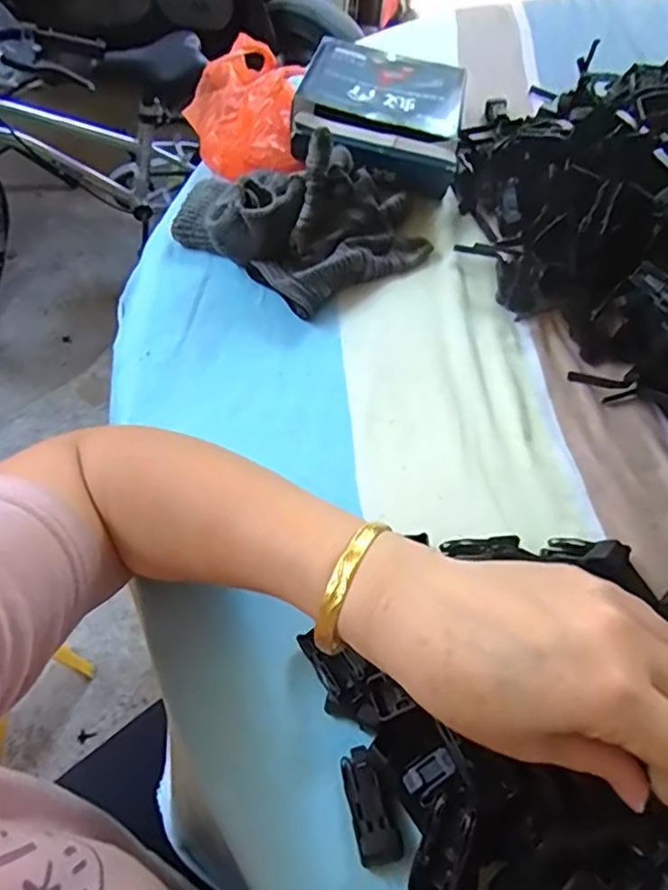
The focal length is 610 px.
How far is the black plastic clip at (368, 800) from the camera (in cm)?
29.1
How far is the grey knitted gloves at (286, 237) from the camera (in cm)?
47.0
